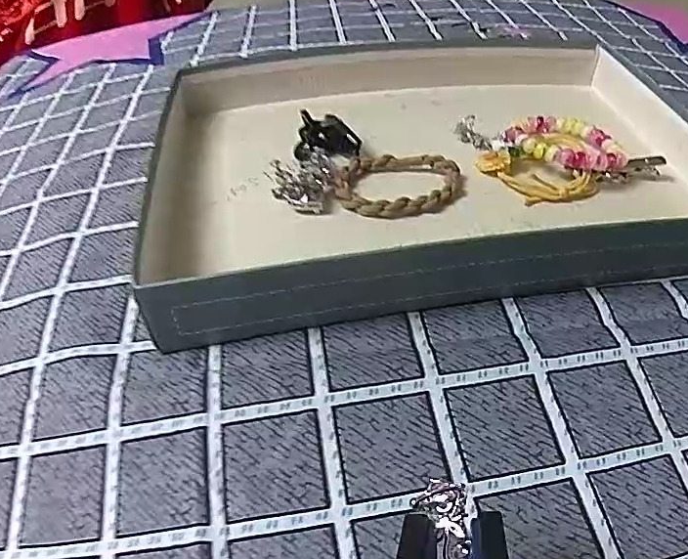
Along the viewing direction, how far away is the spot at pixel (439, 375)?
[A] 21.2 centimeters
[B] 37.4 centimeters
A

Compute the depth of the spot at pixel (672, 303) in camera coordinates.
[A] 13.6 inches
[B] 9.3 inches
B

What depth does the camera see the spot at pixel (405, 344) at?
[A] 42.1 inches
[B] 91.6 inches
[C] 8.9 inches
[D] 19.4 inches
C

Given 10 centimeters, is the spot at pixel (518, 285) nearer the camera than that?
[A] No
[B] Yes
A

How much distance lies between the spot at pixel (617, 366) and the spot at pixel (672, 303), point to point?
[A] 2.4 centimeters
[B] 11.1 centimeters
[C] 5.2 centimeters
C

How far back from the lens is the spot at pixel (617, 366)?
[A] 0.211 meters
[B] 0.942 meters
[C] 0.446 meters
A

